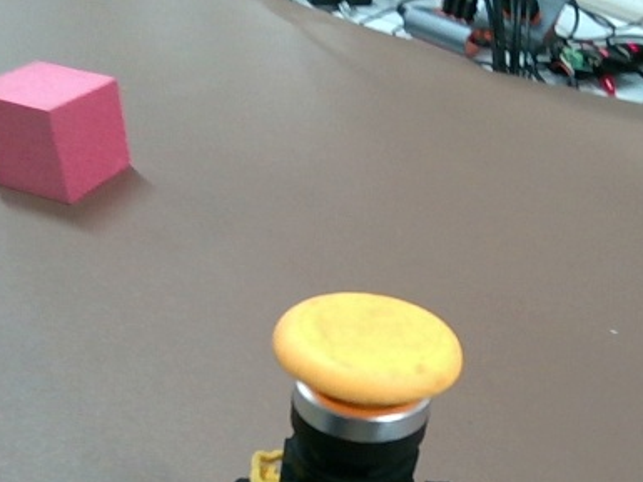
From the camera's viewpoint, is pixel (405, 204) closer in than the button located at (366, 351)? No
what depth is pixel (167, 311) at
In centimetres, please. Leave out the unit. 32.4
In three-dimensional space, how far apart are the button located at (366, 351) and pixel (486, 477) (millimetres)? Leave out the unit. 154
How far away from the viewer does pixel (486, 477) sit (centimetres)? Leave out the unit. 24.2
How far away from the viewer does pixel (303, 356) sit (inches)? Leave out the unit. 4.6
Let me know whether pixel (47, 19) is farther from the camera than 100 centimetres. No
